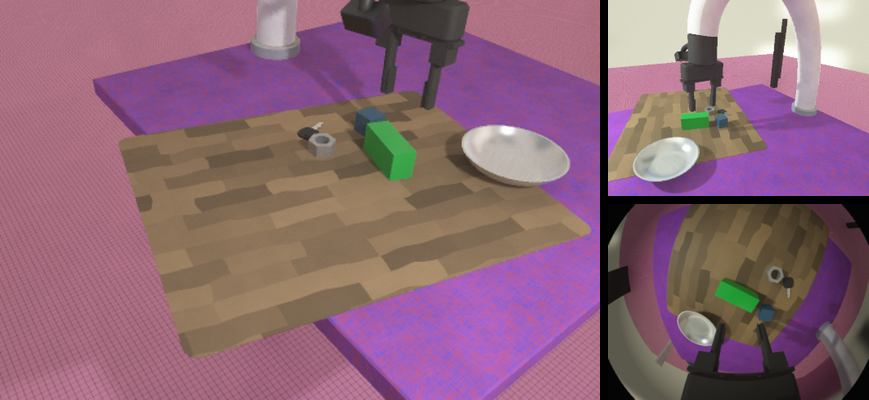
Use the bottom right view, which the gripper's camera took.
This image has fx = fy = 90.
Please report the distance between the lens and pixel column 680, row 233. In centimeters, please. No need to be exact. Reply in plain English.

Around 14 cm.

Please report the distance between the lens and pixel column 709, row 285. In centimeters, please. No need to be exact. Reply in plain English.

Around 19 cm.

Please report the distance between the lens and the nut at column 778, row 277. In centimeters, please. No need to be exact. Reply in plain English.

Around 17 cm.

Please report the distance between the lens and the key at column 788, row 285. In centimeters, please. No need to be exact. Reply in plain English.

Around 18 cm.

